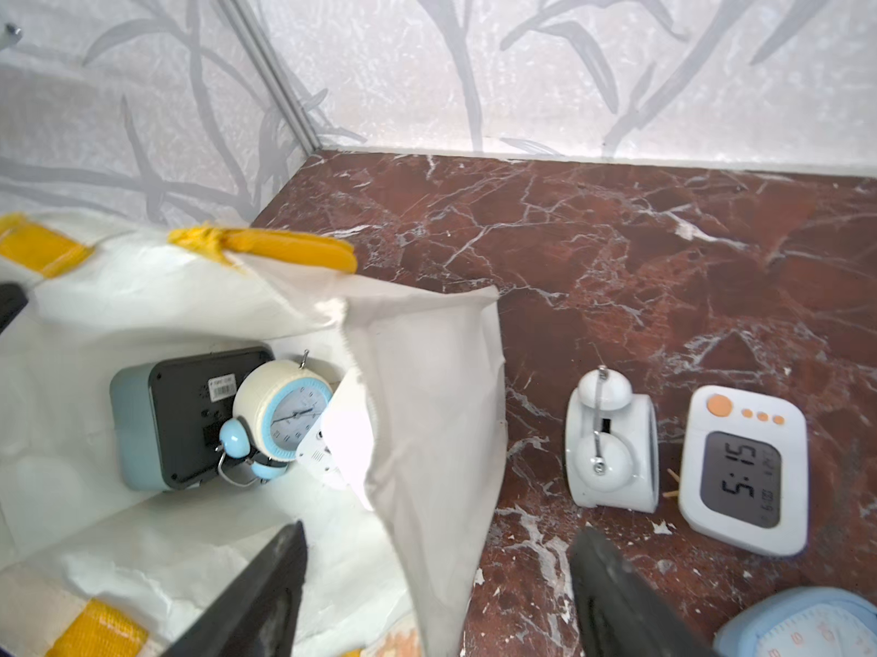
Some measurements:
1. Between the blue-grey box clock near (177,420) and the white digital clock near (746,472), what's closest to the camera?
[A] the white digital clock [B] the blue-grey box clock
[A] the white digital clock
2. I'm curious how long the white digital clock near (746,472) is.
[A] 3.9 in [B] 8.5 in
[A] 3.9 in
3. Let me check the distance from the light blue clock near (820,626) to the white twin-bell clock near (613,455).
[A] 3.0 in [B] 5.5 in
[B] 5.5 in
